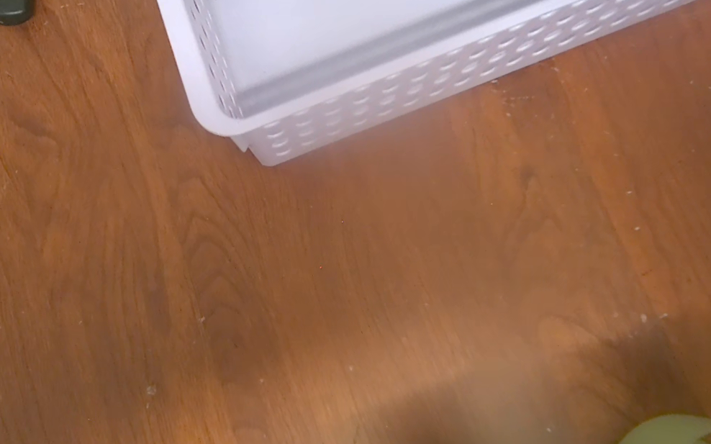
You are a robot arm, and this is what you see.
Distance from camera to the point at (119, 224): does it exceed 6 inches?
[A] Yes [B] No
A
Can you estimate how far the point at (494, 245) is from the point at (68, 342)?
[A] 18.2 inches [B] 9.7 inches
B
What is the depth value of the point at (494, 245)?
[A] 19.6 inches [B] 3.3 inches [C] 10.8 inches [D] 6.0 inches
C
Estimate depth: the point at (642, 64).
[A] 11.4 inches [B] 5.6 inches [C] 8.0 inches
A
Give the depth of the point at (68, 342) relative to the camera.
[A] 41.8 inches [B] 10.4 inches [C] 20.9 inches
B
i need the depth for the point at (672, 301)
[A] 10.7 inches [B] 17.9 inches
A
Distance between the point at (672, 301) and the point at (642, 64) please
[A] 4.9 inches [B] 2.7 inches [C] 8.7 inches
A
